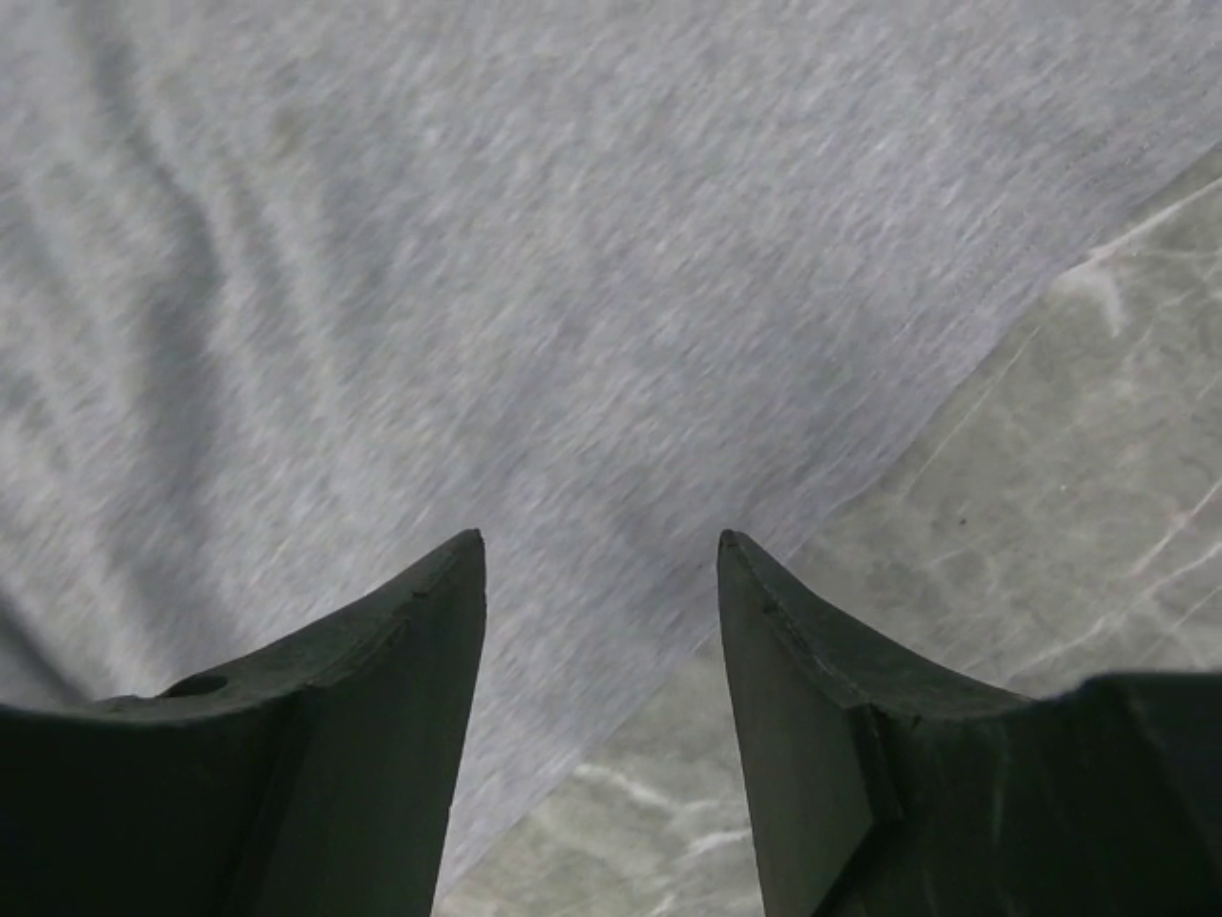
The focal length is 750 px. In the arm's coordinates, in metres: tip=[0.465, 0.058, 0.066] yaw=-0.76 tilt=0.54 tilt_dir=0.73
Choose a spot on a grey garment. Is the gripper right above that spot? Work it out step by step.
Grey garment: pixel (600, 281)
Where the gripper would land: (598, 467)
Offset right in the image ≈ 0.000 m
Offset up in the image ≈ 0.047 m
Image right, in the arm's axes = (cos(yaw), sin(yaw)) = (cos(-0.76), sin(-0.76)) = (0.725, -0.689)
Image up, in the arm's axes = (-sin(yaw), cos(yaw)) = (0.689, 0.725)
Move = offset right × image right + offset up × image up = 0.000 × (0.725, -0.689) + 0.047 × (0.689, 0.725) = (0.032, 0.034) m
Goal = tip + move = (0.465, 0.058) + (0.032, 0.034) = (0.497, 0.092) m
Distance to move = √(0.032² + 0.034²) = 0.047 m
Lined up (within 0.02 m)? 0.047 ≥ 0.02, so no
